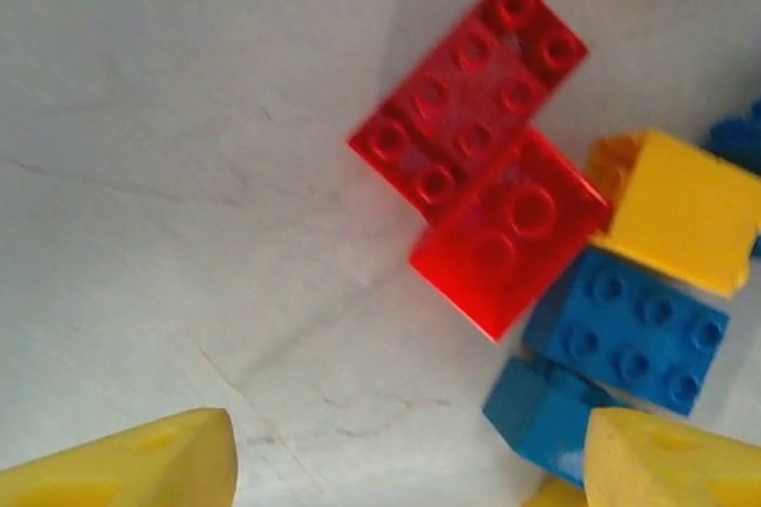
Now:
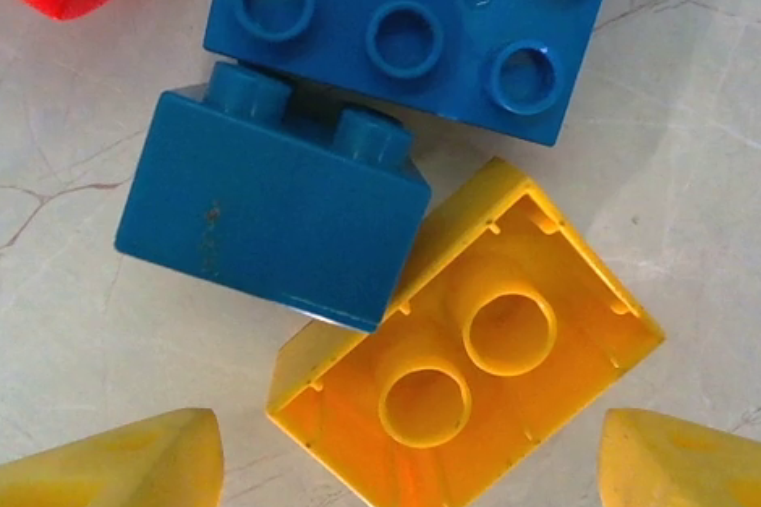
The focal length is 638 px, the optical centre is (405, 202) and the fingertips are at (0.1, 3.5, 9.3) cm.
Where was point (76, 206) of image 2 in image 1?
[424, 410]
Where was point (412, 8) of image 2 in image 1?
[642, 354]
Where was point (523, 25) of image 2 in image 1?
[683, 363]
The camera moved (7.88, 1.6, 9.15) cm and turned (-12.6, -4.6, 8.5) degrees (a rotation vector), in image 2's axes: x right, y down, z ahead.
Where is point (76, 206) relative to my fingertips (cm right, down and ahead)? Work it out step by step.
Match in image 1: (424, 410)
Lens distortion: small
Corrected for the turn = (424, 410) rotated by (12.6, 4.6, -8.5) degrees = (493, 256)
Disparity in x = 493 - 76 = 417 px
Pixels from centre = 493 - 405 = 88 px
Depth = (focal length × move right - pixels from centre × move ahead) / disparity = (638 × 7.88 - 88 × 9.15) / 417 = (5027.44 - 805.2) / 417 = 4222.24 / 417 = 10.1 cm
Right of the camera = (x - centre x) × depth / focal length = (76 - 405) × 10.1 / 638 = -5.2 cm
Down from the camera = (y - centre y) × depth / focal length = (206 - 202) × 10.1 / 638 = 0.1 cm
From the fingertips = (right, down, depth) - fingertips = (-5.2, 0.1, 10.1) - (0.1, 3.5, 9.3) = (-5.3, -3.4, 0.8) cm
Would closing now pinch that exact spot? no
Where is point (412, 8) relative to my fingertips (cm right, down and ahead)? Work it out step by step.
Match in image 1: (642, 354)
Lens distortion: small
Corrected for the turn = (642, 354) rotated by (12.6, 4.6, -8.5) degrees = (706, 173)
Disparity in x = 706 - 412 = 294 px
Pixels from centre = 706 - 405 = 301 px
Depth = (focal length × move right - pixels from centre × move ahead) / disparity = (638 × 7.88 - 301 × 9.15) / 294 = (5027.44 - 2754.15) / 294 = 2273.29 / 294 = 7.7 cm
Right of the camera = (x - centre x) × depth / focal length = (412 - 405) × 7.7 / 638 = 0.1 cm
Down from the camera = (y - centre y) × depth / focal length = (8 - 202) × 7.7 / 638 = -2.3 cm
From the fingertips = (right, down, depth) - fingertips = (0.1, -2.3, 7.7) - (0.1, 3.5, 9.3) = (0.0, -5.8, -1.6) cm
Would closing now pinch that exact spot? no
